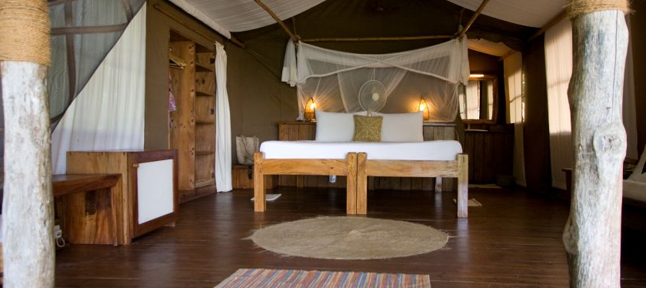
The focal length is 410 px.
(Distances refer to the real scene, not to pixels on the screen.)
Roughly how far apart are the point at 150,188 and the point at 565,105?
409 cm

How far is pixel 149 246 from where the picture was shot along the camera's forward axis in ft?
7.86

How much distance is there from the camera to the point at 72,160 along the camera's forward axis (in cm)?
244

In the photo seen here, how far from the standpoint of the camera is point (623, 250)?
7.52 ft

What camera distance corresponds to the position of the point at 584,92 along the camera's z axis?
100 cm

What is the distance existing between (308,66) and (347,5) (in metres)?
1.28

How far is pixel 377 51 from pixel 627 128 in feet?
11.2

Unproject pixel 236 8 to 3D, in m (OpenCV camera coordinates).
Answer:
(-0.92, -1.44, 4.37)

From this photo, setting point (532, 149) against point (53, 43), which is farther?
point (532, 149)

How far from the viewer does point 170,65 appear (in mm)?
4415

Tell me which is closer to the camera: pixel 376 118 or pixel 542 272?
pixel 542 272

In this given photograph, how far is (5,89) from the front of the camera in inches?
40.4

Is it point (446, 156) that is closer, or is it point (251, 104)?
point (446, 156)

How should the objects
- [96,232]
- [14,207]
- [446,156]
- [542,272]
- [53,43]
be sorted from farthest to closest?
[446,156] → [96,232] → [542,272] → [53,43] → [14,207]

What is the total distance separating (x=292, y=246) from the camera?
7.77 ft

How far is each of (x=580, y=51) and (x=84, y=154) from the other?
2.50 meters

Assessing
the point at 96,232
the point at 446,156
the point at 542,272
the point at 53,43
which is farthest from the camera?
the point at 446,156

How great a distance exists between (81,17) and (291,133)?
417 centimetres

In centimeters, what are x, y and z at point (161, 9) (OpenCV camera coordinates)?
(-147, -122, 374)

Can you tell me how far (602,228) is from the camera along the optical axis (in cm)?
98

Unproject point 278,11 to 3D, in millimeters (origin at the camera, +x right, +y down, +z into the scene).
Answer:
(-523, -1542, 4769)

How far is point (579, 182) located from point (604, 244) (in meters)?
0.16

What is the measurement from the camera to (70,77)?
1417 millimetres
